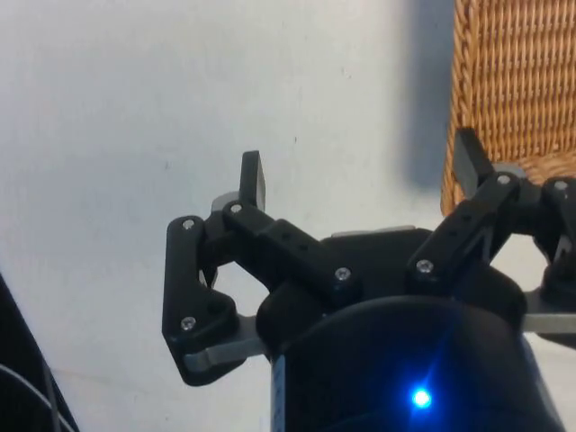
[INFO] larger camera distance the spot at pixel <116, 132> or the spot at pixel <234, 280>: spot at pixel <234, 280>
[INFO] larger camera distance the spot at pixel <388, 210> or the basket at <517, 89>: spot at pixel <388, 210>
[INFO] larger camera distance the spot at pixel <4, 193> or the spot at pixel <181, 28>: spot at pixel <4, 193>
